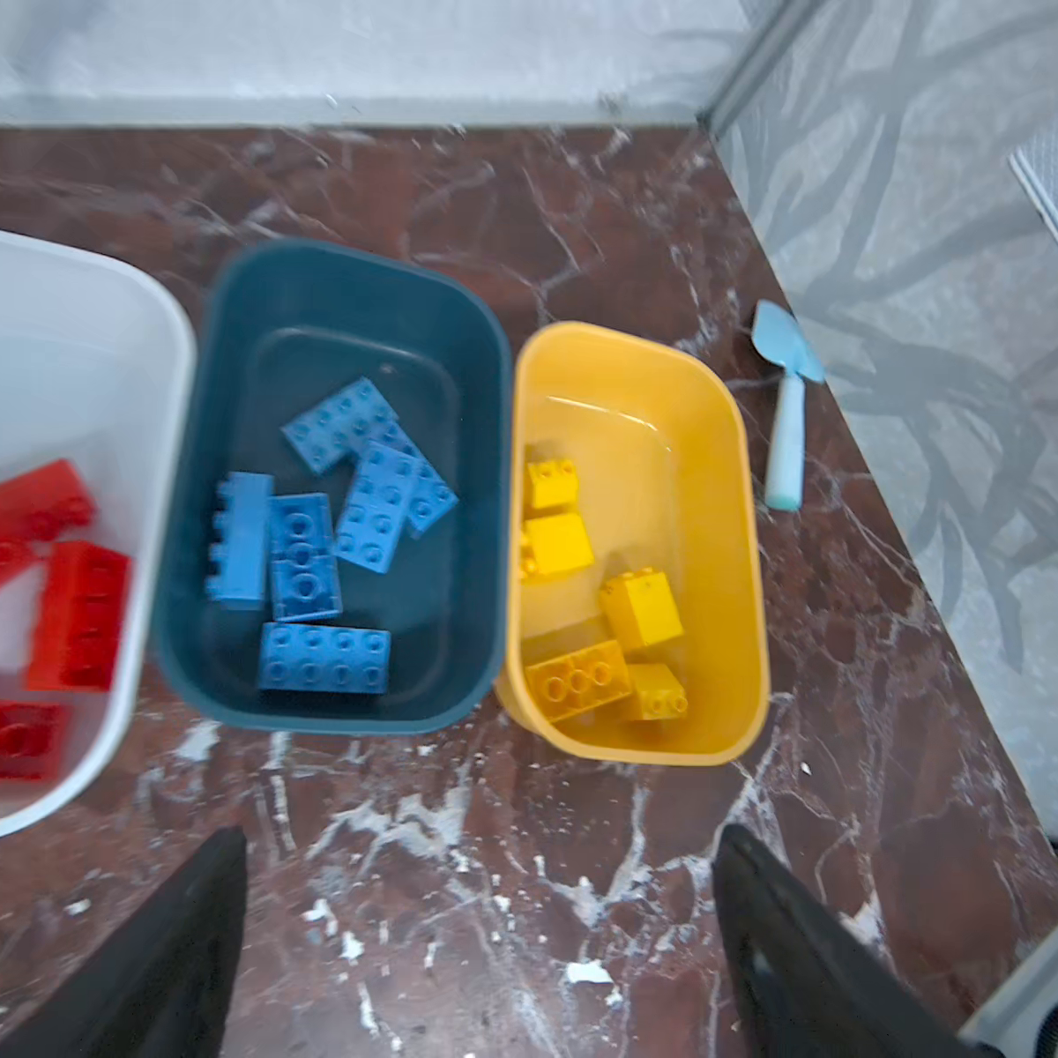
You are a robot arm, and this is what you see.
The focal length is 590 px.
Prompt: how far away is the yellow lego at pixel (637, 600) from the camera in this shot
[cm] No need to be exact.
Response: It's 37 cm away.

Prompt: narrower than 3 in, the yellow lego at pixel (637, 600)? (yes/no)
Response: yes

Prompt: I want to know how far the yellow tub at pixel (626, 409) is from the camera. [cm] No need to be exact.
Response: It's roughly 44 cm from the lens.

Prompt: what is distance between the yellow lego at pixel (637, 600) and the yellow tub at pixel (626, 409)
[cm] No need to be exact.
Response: About 15 cm apart.

